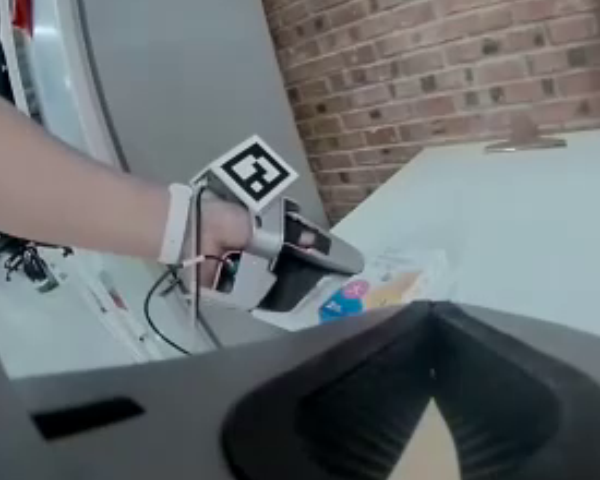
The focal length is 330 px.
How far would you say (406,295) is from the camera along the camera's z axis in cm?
33.5

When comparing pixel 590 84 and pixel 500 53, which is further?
pixel 500 53

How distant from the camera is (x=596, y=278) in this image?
0.784ft

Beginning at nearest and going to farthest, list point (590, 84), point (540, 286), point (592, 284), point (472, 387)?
point (472, 387), point (592, 284), point (540, 286), point (590, 84)

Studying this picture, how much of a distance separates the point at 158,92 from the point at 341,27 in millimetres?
488

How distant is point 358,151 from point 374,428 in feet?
3.061

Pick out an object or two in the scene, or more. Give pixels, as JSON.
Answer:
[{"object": "box", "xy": [374, 293]}]

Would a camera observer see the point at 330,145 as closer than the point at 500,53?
No

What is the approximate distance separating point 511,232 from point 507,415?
36.4 centimetres

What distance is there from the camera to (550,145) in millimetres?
497

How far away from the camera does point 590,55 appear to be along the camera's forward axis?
1.329 feet

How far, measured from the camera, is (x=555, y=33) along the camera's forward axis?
43.1 cm

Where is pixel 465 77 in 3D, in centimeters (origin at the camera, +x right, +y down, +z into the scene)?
(36.4, -36.7, 62.0)

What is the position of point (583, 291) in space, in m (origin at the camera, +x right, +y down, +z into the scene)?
(0.252, 0.067, 0.238)

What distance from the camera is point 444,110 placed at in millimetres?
704

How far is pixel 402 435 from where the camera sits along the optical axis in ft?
0.346

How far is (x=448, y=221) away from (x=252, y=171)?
0.964 feet

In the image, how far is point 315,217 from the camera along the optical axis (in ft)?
3.486
